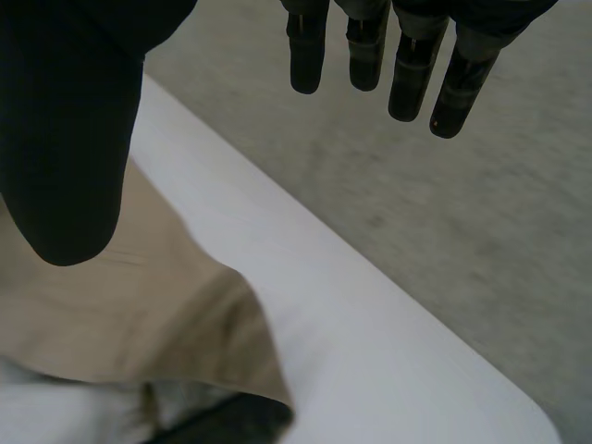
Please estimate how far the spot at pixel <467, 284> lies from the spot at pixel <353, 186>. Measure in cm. around 27.5 centimetres
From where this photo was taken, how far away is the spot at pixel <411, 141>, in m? around 0.666 metres
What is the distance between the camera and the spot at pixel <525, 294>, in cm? around 61.3 centimetres
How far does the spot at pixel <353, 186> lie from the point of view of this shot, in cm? around 72.2 centimetres
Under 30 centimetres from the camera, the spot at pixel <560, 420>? no
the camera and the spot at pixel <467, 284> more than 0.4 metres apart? yes
